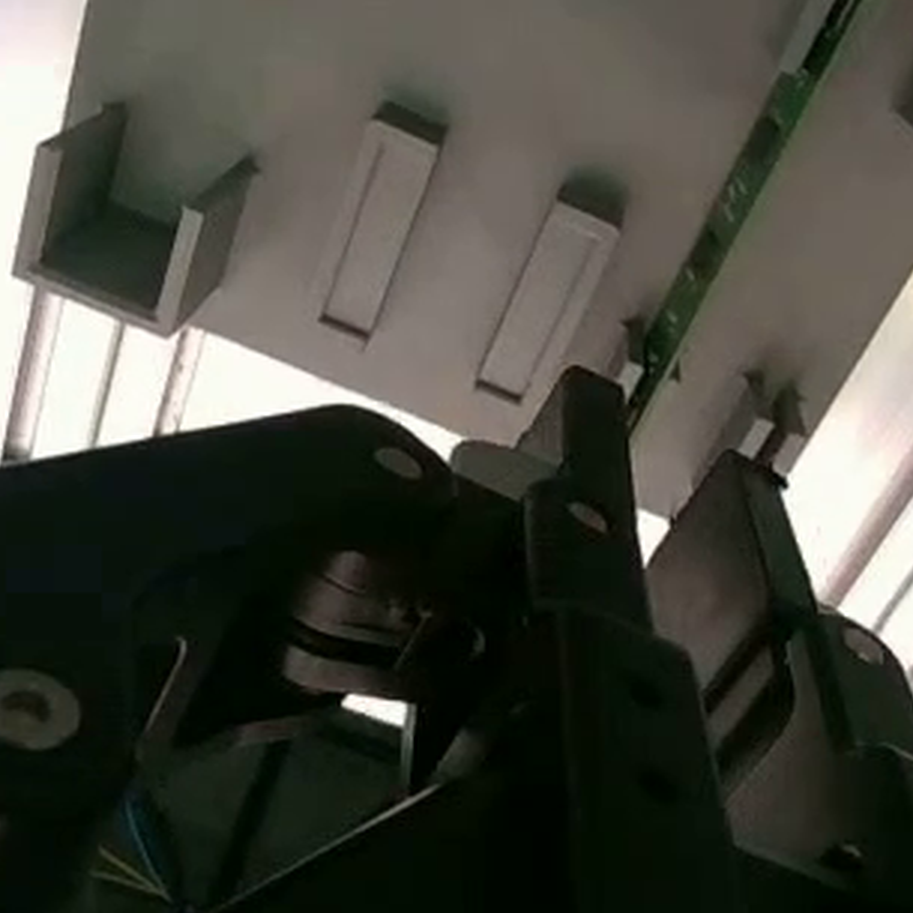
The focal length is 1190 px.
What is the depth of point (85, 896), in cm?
7.3
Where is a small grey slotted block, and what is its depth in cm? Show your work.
Location: (97, 252)
Opposite edges: (32, 177), (230, 254)
Apparent size = sqrt((230 - 32)**2 + (254 - 177)**2) = 212 px
Real size ~ 4.8 cm
Distance from the camera = focal length * real size / apparent size = 1190 * 4.8 / 212 = 26.9 cm
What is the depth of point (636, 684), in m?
0.094
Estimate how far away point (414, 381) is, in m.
0.319
